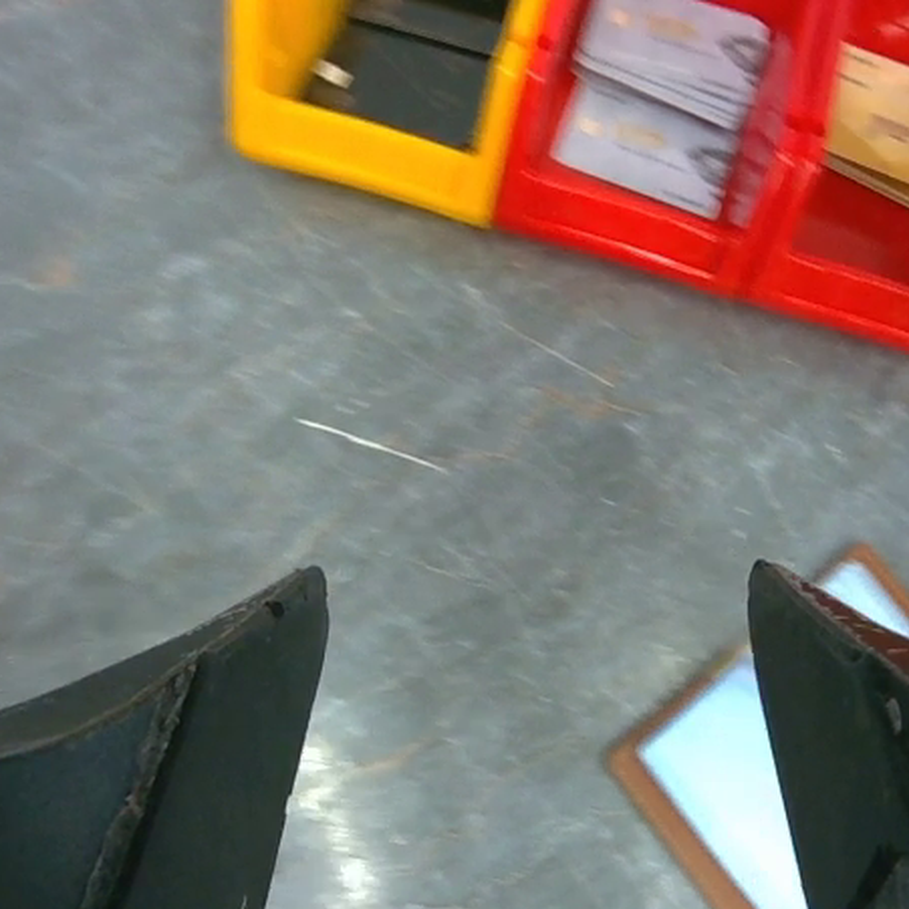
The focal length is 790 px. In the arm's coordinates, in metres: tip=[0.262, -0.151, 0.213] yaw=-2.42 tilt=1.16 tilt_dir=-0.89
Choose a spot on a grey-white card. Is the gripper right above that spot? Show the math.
Grey-white card: at (625, 140)
Going straight down, the gripper lands at: (491, 664)
Error right in the image ≈ 0.063 m
Error up in the image ≈ 0.264 m
Image right, in the arm's axes = (cos(yaw), sin(yaw)) = (cos(-2.42), sin(-2.42)) = (-0.751, -0.661)
Image up, in the arm's axes = (-sin(yaw), cos(yaw)) = (0.661, -0.751)
Move = error right × image right + error up × image up = 0.063 × (-0.751, -0.661) + 0.264 × (0.661, -0.751) = (0.127, -0.240) m
New position = tip + move = (0.262, -0.151) + (0.127, -0.240) = (0.389, -0.391) m
Distance to move = √(0.127² + (-0.240)²) = 0.272 m
Lined up (within 0.02 m)? 0.272 ≥ 0.02, so no
